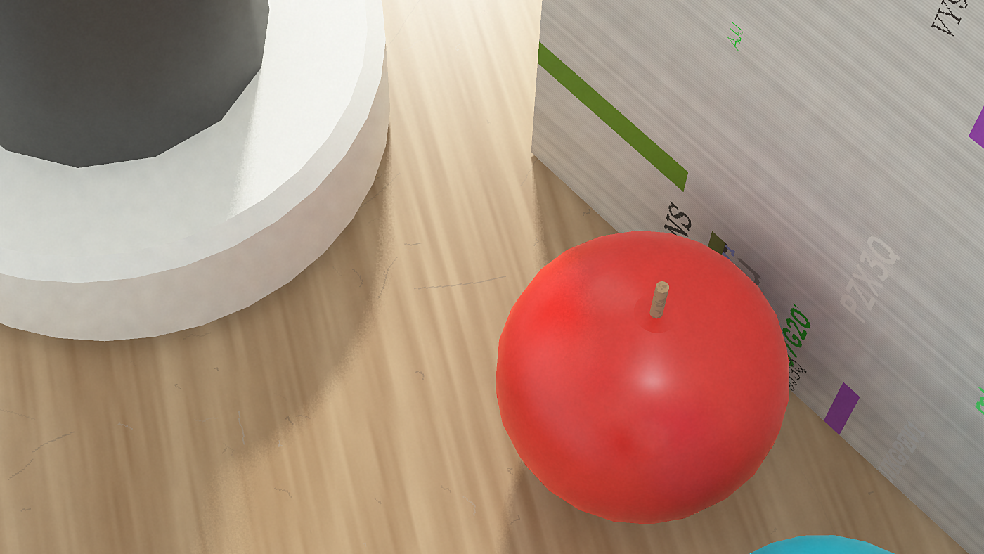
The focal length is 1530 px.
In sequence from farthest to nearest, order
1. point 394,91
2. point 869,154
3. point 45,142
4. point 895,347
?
point 394,91
point 45,142
point 895,347
point 869,154

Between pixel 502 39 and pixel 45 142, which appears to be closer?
pixel 45 142

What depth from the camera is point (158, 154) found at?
0.332 m

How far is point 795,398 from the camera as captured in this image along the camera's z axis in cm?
34.5

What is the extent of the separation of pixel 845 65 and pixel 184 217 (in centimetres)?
14.4

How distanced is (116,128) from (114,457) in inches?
2.85

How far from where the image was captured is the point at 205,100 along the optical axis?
1.077 feet

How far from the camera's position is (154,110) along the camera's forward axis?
32.0 cm

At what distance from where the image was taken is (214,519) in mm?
328

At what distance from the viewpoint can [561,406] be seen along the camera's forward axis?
0.292 m

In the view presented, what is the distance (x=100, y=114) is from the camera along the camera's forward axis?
31.6cm

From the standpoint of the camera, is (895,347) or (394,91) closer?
(895,347)

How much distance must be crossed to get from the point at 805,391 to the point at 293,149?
125 millimetres

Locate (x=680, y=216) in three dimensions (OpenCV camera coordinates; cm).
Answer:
(4.1, -1.3, 33.6)

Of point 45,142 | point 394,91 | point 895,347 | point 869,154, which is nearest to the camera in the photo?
point 869,154

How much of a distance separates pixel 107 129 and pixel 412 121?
86 millimetres

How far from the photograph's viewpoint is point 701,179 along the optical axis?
1.047 feet

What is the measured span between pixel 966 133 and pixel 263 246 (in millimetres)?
155

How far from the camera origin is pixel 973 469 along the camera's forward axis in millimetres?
305

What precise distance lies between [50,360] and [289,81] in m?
0.083

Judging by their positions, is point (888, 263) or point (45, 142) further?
point (45, 142)

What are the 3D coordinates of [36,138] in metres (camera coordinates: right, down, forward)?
(-0.097, -0.029, 0.324)

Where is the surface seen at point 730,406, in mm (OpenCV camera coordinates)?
(45, 25, 291)
